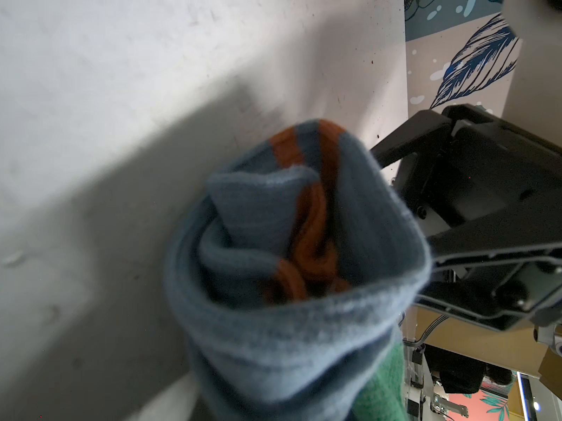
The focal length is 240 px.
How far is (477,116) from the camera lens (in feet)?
0.426

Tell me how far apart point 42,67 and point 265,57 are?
6.6 cm

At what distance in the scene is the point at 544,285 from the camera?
93 mm

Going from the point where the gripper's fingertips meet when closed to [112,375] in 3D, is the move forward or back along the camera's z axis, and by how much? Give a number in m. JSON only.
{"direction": "back", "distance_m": 0.042}

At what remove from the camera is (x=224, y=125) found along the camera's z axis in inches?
2.93

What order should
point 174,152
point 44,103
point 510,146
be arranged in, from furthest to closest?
1. point 510,146
2. point 174,152
3. point 44,103

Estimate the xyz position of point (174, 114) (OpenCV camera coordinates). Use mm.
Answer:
(-27, -23, 60)

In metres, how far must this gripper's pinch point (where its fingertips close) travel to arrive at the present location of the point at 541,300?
0.108

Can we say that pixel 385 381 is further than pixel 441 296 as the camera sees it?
No

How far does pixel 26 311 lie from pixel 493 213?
0.131m

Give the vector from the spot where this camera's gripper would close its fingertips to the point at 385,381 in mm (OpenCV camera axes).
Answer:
(28, -6, -30)

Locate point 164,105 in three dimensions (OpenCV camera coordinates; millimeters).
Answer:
(-28, -24, 58)

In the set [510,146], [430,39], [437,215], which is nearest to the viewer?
[510,146]

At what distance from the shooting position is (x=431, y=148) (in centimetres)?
12.9

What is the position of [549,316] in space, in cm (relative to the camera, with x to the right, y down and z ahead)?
(12.2, 4.5, 10.7)

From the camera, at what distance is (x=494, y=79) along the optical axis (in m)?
0.439

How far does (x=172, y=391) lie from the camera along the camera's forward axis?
6.7 centimetres

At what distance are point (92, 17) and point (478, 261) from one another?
129 millimetres

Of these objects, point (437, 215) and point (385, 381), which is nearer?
point (385, 381)

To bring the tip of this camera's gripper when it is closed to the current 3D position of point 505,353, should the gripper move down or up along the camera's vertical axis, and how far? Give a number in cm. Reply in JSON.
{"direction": "down", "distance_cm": 48.3}

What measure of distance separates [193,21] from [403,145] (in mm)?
107

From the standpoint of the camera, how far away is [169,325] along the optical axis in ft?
0.213

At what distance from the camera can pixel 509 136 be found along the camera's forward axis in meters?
0.110

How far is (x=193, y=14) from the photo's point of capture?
0.062 meters

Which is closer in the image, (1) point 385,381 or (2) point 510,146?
(1) point 385,381

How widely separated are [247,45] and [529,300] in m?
0.146

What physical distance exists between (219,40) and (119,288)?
6.8 cm
